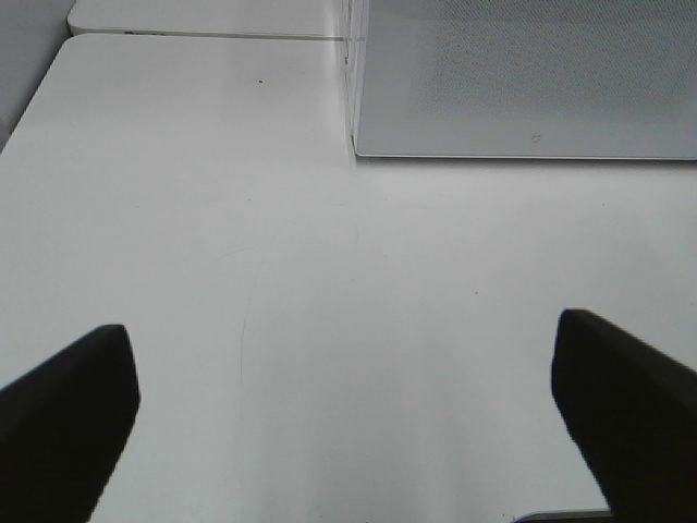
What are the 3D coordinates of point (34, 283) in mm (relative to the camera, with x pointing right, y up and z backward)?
(-242, -36, -422)

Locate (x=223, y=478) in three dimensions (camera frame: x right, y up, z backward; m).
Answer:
(-0.075, -0.147, -0.331)

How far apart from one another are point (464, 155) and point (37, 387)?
48.2 cm

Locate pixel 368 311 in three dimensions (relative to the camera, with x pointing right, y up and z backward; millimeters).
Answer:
(17, -57, -418)

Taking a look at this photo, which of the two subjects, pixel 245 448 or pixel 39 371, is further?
pixel 245 448

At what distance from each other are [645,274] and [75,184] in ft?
1.66

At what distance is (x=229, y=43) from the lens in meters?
0.68

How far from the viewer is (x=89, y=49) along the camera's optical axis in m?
0.65

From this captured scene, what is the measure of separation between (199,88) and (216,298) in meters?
0.29

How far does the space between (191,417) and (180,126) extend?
1.048ft

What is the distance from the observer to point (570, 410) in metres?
0.12

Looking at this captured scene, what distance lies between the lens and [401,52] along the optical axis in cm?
44.2

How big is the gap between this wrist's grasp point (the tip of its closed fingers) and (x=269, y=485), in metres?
0.24

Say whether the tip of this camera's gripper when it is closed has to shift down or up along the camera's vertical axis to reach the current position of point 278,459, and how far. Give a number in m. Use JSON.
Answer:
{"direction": "down", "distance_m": 0.108}

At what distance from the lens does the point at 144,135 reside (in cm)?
54.8

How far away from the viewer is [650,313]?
1.409 ft

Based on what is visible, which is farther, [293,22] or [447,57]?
[293,22]

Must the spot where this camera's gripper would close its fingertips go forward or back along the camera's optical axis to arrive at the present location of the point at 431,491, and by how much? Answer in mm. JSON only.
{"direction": "forward", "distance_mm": 212}

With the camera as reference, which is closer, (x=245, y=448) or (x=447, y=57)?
(x=245, y=448)

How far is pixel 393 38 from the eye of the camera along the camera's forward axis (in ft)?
1.41

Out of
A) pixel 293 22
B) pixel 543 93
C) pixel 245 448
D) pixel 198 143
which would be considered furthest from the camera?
pixel 293 22

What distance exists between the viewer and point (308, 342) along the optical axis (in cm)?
39.7

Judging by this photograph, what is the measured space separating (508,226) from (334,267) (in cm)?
16.5

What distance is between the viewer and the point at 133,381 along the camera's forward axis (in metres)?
0.12

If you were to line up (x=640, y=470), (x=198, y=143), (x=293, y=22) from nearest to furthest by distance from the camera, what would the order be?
1. (x=640, y=470)
2. (x=198, y=143)
3. (x=293, y=22)

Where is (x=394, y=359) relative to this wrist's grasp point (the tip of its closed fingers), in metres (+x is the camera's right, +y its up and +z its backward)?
(0.035, -0.057, -0.271)

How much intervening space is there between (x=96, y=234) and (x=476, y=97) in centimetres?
35.0
